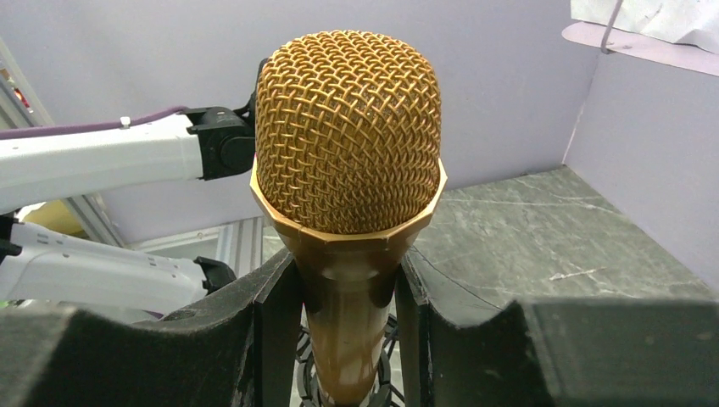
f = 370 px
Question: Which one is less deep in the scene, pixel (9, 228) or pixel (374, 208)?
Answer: Pixel (374, 208).

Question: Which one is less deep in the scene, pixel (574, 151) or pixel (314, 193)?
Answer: Pixel (314, 193).

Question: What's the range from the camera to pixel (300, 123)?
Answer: 7.2 cm.

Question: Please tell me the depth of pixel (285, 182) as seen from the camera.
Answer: 7.8 cm.

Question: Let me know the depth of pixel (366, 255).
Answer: 8.7 cm.

